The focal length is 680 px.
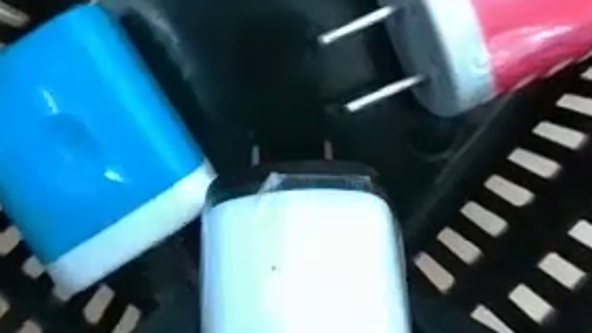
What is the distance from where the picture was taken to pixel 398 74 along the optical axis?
0.144 metres

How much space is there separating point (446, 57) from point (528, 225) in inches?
1.42

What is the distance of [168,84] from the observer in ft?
0.461

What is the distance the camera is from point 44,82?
11.1cm

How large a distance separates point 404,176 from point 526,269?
1.43 inches

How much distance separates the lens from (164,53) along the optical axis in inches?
5.49

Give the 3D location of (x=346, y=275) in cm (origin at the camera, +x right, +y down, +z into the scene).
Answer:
(0.7, 1.5, 9.2)

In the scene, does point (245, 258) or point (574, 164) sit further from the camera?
point (574, 164)

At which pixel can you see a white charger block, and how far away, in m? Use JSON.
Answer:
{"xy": [306, 311], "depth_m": 0.089}

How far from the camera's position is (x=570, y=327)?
0.348 ft

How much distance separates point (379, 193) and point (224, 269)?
0.083 feet

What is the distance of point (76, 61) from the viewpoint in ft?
0.365

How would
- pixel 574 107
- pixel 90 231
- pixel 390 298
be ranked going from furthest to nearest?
pixel 574 107 → pixel 90 231 → pixel 390 298

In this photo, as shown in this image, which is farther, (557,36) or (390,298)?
(557,36)

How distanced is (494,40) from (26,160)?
79 millimetres

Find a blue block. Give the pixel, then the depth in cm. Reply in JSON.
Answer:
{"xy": [70, 135], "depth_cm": 11.1}

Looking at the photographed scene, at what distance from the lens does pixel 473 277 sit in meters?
0.132

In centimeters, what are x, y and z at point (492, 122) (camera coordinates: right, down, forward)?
(4.1, -0.9, 14.9)

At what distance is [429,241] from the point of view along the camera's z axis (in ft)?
0.485
